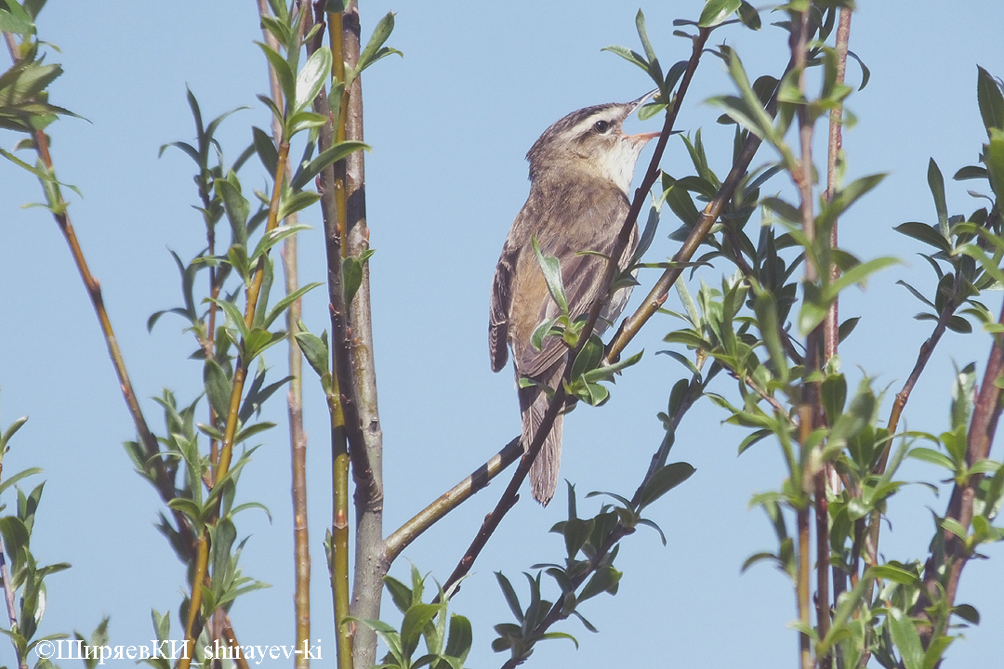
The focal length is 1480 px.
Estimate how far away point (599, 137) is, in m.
0.45
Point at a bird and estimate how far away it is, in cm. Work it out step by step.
Pixel: (563, 232)
Edges: (534, 494), (597, 106)
Span in pixels = sqrt((597 - 534)^2 + (494 - 106)^2) = 393 px
True span ≈ 10.7 cm
Distance = focal length * true span / span in pixels = 1480 * 10.7 / 393 = 40.3 cm
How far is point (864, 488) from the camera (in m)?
0.19
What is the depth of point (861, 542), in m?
0.19
